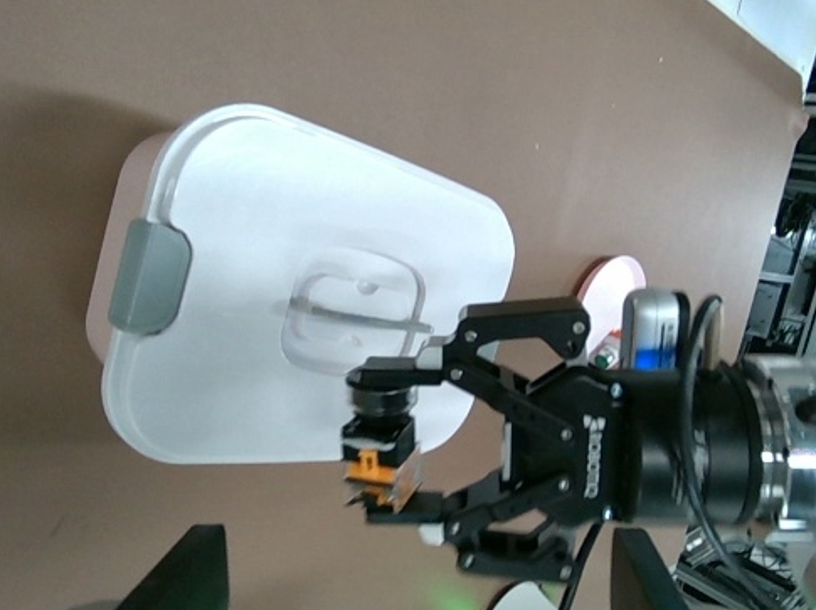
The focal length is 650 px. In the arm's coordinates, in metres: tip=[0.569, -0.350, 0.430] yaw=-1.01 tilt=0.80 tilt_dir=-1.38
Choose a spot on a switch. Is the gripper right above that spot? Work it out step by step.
Switch: pixel (382, 441)
Spot straight below the gripper: (20, 261)
Error right in the image ≈ 0.082 m
Error up in the image ≈ -0.052 m
Image right, in the arm's axes = (cos(yaw), sin(yaw)) = (cos(-1.01), sin(-1.01)) = (0.532, -0.847)
Image up, in the arm's axes = (-sin(yaw), cos(yaw)) = (0.847, 0.532)
Move = error right × image right + error up × image up = 0.082 × (0.532, -0.847) + (-0.052) × (0.847, 0.532) = (0.000, -0.097) m
Target = tip + move = (0.569, -0.350) + (0.000, -0.097) = (0.569, -0.447) m
Distance to move = √(0.000² + (-0.097)²) = 0.097 m
Lined up (within 0.02 m)? 0.097 ≥ 0.02, so no
